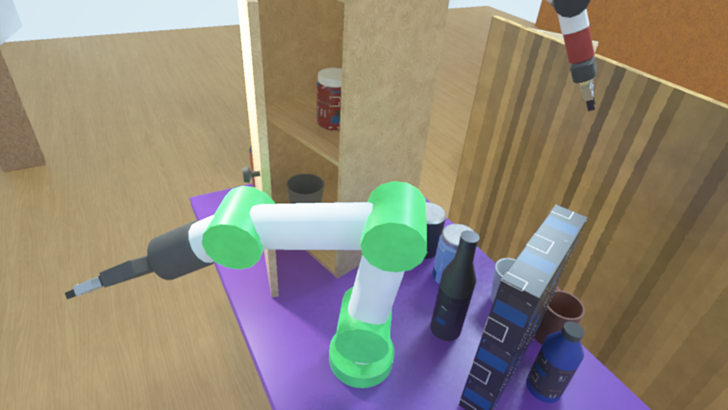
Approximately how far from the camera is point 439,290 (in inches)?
31.80

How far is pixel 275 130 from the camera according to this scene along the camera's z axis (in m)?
1.008

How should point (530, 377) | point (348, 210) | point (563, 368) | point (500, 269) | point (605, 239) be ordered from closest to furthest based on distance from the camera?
point (348, 210), point (563, 368), point (530, 377), point (500, 269), point (605, 239)

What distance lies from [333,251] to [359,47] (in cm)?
47.4

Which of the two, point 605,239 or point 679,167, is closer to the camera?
point 679,167

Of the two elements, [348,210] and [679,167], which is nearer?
[348,210]

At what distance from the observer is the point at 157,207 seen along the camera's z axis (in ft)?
7.769

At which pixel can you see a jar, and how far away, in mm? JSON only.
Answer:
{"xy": [329, 98], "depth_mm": 847}

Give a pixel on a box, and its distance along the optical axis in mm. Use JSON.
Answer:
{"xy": [520, 307], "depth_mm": 575}

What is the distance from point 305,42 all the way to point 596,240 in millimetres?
880

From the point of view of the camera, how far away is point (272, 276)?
869 millimetres

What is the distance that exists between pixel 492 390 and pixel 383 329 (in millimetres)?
183

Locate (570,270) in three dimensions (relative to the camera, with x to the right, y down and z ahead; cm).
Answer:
(58.4, 18.5, 128.6)

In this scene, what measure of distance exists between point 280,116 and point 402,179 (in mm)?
281

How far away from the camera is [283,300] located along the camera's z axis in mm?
902

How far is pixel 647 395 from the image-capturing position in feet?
3.818

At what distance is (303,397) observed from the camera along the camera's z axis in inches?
29.19

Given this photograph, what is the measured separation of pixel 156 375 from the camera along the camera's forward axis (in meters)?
1.608

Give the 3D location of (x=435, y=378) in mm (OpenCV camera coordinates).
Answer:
(122, 299, 784)

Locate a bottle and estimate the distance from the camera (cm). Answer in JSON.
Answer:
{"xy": [556, 363], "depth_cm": 70.4}
